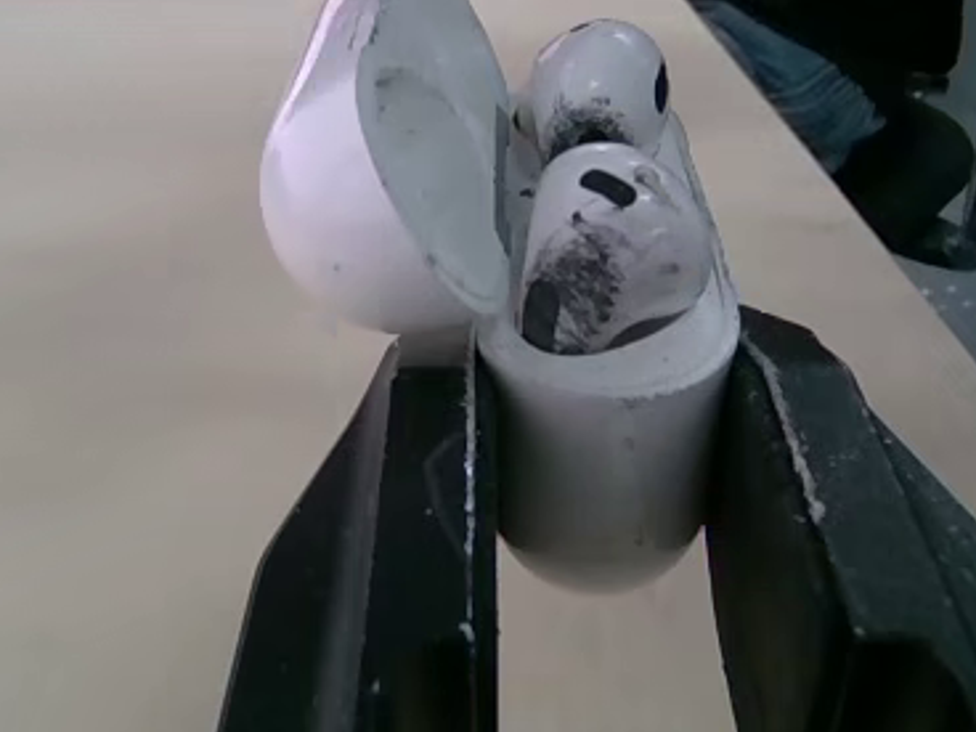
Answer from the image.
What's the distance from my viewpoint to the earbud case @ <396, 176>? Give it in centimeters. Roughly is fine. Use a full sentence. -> The earbud case @ <396, 176> lies at roughly 7 cm from the camera.
